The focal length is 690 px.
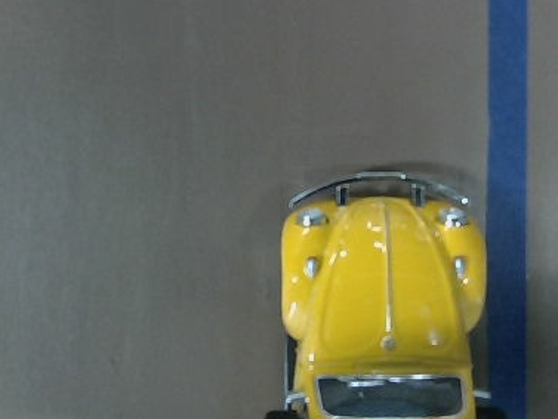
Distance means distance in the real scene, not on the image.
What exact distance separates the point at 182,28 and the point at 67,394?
9.6 centimetres

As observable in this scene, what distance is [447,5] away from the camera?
169mm

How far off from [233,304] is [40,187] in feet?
0.182

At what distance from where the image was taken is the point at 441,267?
143 mm

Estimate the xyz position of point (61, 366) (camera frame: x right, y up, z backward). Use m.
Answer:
(-0.054, -0.039, -0.177)

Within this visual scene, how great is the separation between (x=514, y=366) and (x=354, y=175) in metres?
0.065

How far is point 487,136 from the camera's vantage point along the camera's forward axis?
0.171 meters

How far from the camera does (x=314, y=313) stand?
14.5 centimetres

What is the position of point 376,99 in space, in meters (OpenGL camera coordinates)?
(0.025, 0.028, -0.171)

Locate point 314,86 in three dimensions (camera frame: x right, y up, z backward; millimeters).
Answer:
(9, 31, -171)

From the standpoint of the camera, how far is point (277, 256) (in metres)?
0.174

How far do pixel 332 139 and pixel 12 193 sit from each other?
0.262ft

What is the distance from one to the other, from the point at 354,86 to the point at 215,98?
0.114 ft

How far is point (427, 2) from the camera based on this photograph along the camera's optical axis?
0.555 ft

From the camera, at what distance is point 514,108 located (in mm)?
170

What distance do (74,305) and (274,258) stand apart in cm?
5.1

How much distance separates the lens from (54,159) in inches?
6.84

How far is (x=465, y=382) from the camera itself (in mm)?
136
